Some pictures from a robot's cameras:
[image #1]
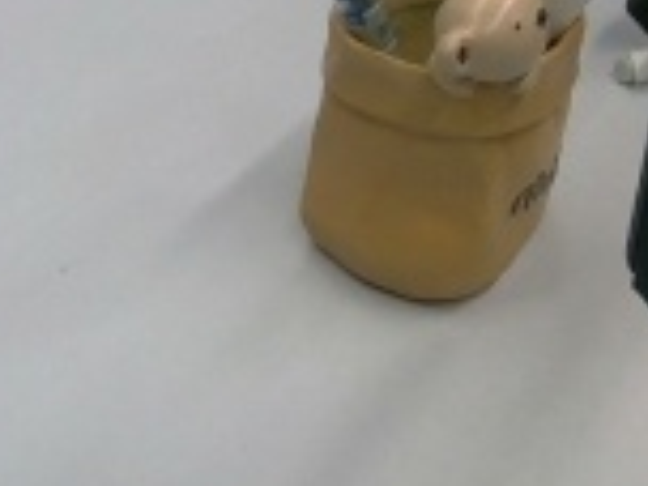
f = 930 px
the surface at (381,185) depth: 265 mm.
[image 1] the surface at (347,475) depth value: 243 mm.
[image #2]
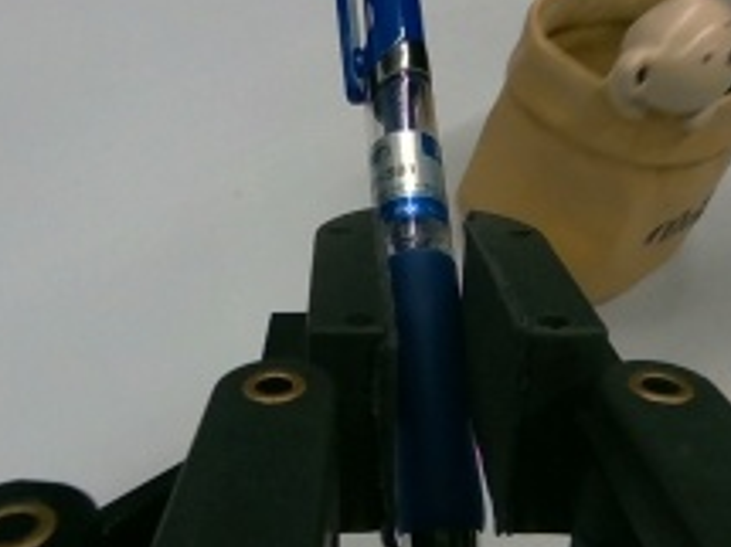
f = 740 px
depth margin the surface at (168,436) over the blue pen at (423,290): 106 mm.
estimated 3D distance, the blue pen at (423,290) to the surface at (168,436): 131 mm.
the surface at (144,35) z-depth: 327 mm.
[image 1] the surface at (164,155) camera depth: 336 mm.
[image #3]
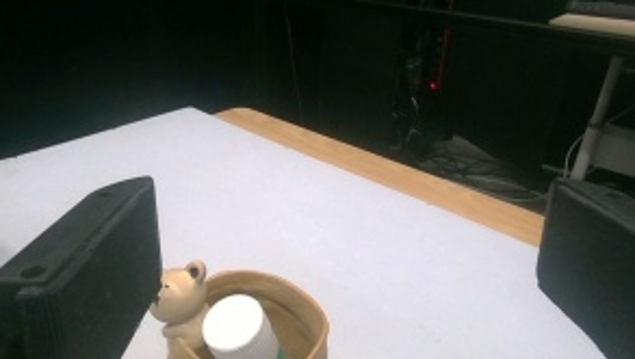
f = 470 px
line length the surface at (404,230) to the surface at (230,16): 1269 mm.
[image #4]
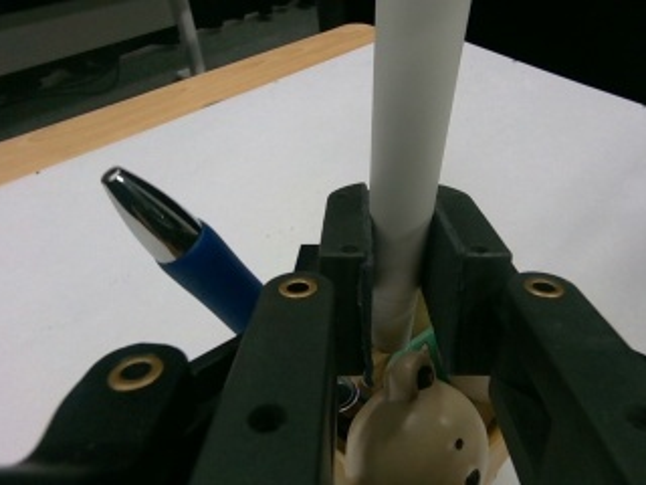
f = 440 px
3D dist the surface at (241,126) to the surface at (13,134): 1620 mm.
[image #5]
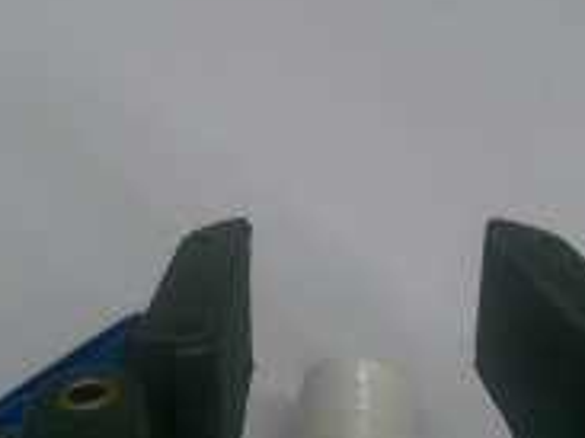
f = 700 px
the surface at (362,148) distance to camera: 219 mm.
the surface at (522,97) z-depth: 243 mm.
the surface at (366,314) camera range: 182 mm.
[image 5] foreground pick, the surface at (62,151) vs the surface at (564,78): The surface at (62,151).
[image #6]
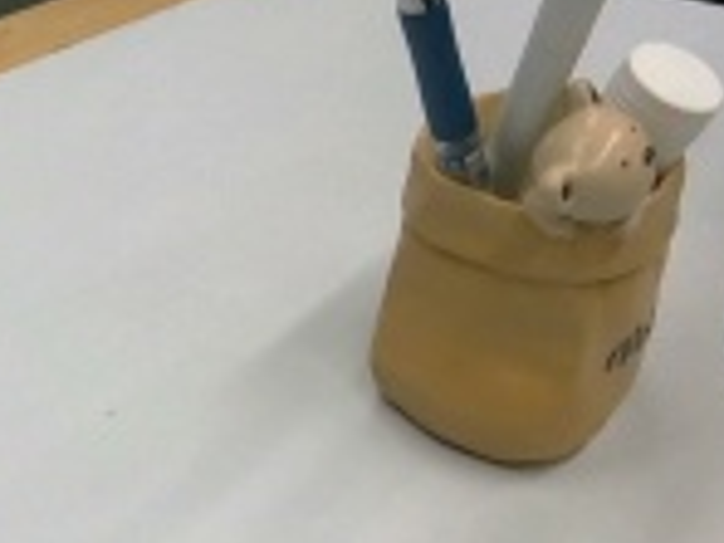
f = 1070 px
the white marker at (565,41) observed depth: 244 mm.
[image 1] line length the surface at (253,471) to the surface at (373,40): 118 mm.
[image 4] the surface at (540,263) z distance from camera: 234 mm.
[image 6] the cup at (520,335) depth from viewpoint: 285 mm.
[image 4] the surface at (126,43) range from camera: 1976 mm.
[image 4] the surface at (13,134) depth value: 1598 mm.
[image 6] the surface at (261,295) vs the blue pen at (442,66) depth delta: 105 mm.
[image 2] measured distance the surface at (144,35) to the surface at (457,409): 286 mm.
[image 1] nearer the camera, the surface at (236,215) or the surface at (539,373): The surface at (539,373).
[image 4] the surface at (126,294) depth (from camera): 238 mm.
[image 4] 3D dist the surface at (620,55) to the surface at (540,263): 584 mm.
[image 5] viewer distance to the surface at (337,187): 208 mm.
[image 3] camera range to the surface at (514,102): 1819 mm.
